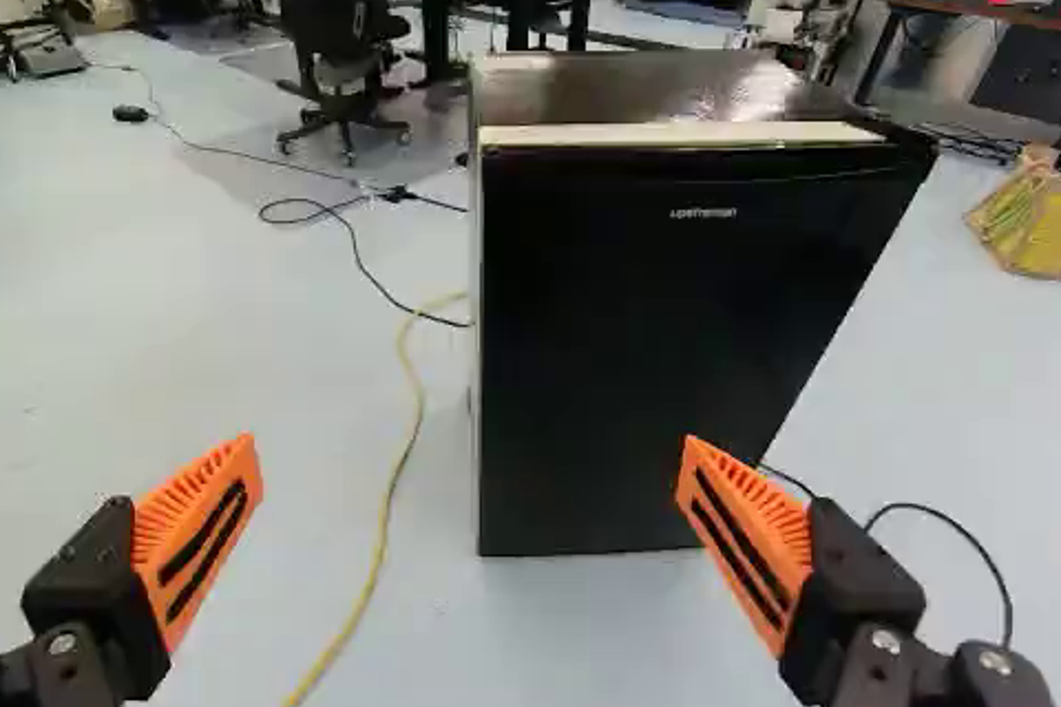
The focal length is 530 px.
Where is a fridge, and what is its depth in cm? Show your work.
Location: (681, 317)
Opposite edges: (477, 304), (853, 300)
Size in the image = sqrt((853 - 477)^2 + (304 - 300)^2) = 376 px
Real size ≈ 45.0 cm
Depth = focal length * real size / size in the image = 530 * 45.0 / 376 = 63.4 cm
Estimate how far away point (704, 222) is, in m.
0.552
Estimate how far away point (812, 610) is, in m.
0.112
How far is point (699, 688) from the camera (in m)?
0.833
